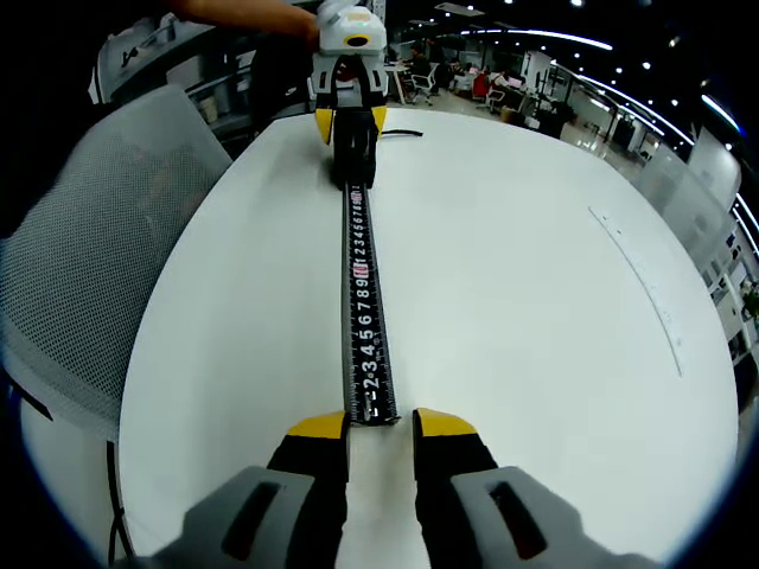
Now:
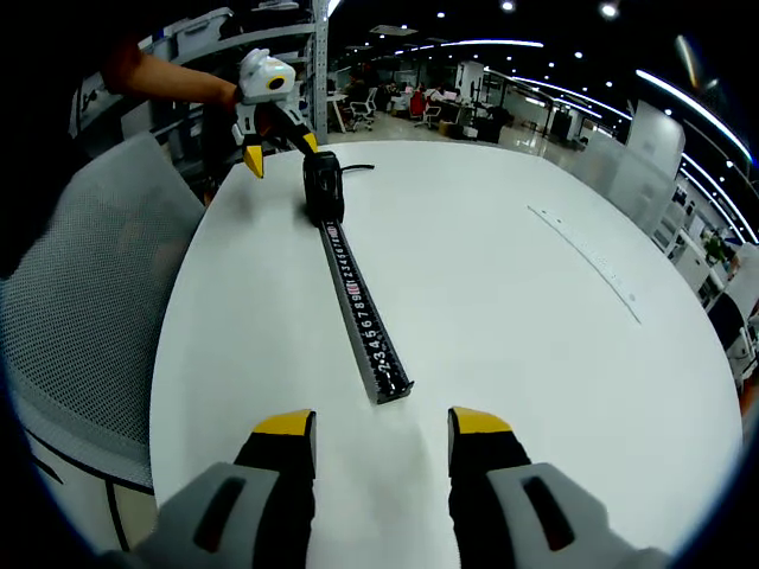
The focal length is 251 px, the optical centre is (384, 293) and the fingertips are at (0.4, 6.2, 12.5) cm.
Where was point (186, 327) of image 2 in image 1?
[179, 287]
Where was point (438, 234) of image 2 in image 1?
[484, 219]
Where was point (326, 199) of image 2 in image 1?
[353, 158]
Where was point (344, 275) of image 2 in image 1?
[354, 251]
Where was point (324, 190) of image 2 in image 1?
[351, 147]
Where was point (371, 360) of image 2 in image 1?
[356, 354]
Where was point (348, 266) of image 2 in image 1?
[363, 240]
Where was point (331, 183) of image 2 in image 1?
[361, 141]
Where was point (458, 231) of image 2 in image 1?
[508, 220]
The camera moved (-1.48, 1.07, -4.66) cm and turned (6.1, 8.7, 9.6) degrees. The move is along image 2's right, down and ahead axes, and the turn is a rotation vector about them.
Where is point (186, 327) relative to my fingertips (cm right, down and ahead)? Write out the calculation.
Match in image 1: (179, 287)
Lens distortion: too large to triangulate
Estimated depth ~ 19.1 cm
Right of the camera ~ -19.6 cm
Down from the camera ~ 3.4 cm
Offset = (right, down, depth) - fingertips = (-19.6, 3.4, 19.1) - (0.4, 6.2, 12.5) = (-20.0, -2.8, 6.6) cm
Between the fingers? no
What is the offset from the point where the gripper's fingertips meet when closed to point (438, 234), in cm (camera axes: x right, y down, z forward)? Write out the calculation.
Match in image 1: (484, 219)
Lens distortion: small
Corrected for the turn = (484, 219) rotated by (-6.1, -8.7, -9.6) degrees = (430, 238)
Shift in x = 430 - 438 = -8 px, too small to triangulate
Estimated depth ~ 30.8 cm
Right of the camera ~ 6.8 cm
Down from the camera ~ -7.6 cm
Offset = (right, down, depth) - fingertips = (6.8, -7.6, 30.8) - (0.4, 6.2, 12.5) = (6.4, -13.8, 18.3) cm
Between the fingers? no
